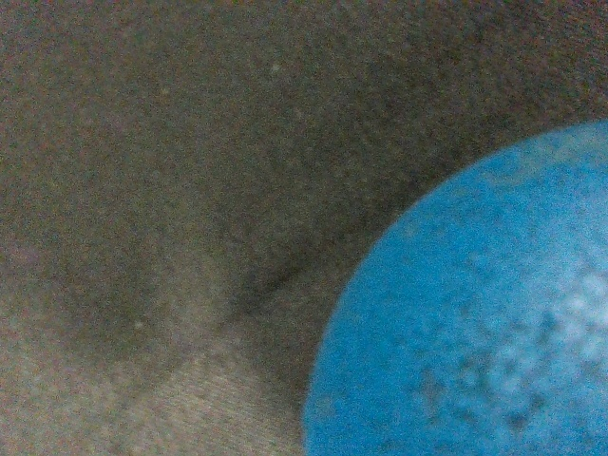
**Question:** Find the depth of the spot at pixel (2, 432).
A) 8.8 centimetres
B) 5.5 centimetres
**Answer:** A

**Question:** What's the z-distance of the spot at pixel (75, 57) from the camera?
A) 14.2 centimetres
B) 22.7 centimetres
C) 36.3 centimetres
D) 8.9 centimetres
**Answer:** D

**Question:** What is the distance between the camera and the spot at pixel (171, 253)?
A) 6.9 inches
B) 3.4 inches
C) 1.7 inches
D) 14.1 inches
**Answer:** B

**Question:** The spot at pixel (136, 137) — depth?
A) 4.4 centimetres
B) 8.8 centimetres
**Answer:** B

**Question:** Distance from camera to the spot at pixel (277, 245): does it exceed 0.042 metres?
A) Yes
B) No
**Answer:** A

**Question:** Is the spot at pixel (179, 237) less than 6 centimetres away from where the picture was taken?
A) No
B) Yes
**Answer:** A

